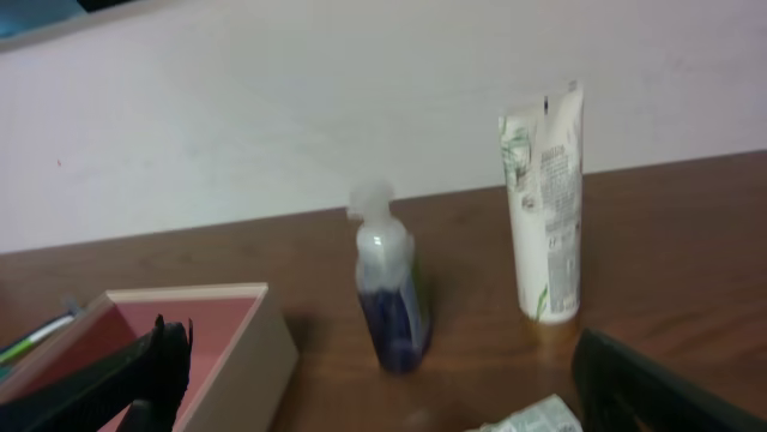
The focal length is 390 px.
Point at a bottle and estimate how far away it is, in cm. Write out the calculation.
Location: (392, 299)
Edges: (357, 284), (416, 271)
Size in pixels = √((416 − 357)² + (284 − 271)²) = 60 px
Real size ≈ 4.9 cm
Depth = focal length × real size ÷ size in pixels = 390 × 4.9 ÷ 60 = 31.9 cm
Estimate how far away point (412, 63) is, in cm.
54.5
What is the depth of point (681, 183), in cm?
51.2
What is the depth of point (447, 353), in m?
0.352
